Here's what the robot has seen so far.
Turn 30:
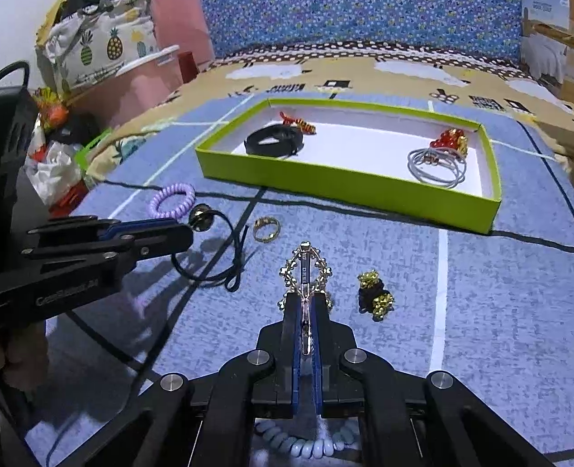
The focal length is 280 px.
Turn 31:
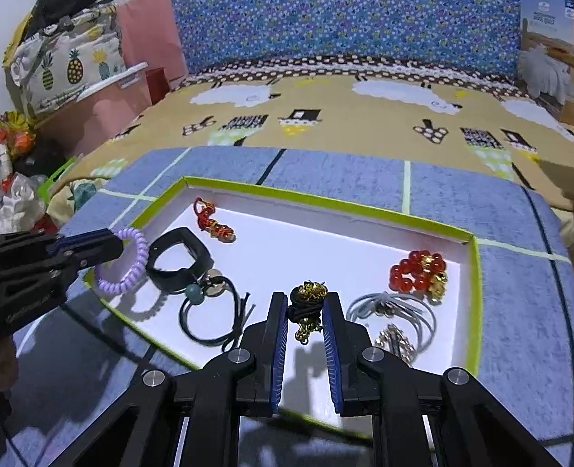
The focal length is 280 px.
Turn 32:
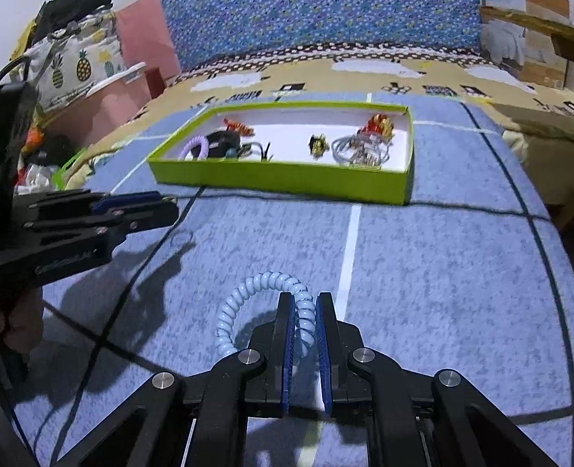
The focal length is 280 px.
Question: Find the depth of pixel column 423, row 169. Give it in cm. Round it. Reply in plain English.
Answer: Maybe 24 centimetres.

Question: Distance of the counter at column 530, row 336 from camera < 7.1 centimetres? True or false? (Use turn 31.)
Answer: False

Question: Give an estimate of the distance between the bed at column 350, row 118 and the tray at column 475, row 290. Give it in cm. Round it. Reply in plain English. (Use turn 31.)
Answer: Just about 54 centimetres.

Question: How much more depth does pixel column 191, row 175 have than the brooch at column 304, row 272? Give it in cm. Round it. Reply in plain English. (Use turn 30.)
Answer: Around 15 centimetres deeper.

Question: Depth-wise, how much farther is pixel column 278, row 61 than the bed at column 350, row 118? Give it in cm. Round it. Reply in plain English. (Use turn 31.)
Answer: Pixel column 278, row 61 sits 53 centimetres further back.

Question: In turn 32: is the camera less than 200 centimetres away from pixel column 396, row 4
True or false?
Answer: True

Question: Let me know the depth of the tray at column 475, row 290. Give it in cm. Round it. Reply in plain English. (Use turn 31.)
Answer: About 15 centimetres from the camera.

